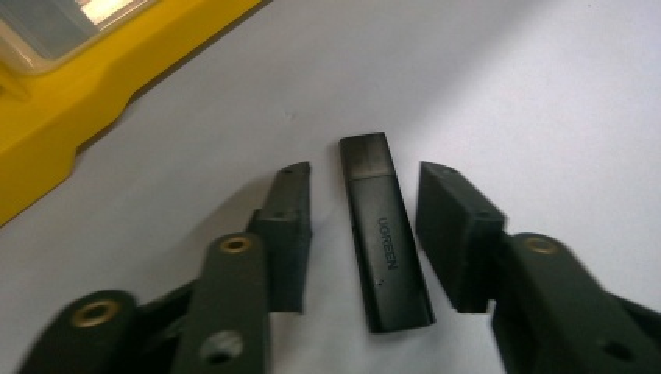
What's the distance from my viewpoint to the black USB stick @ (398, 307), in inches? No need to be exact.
approx. 4 inches
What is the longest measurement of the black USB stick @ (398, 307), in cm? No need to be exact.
approx. 6 centimeters
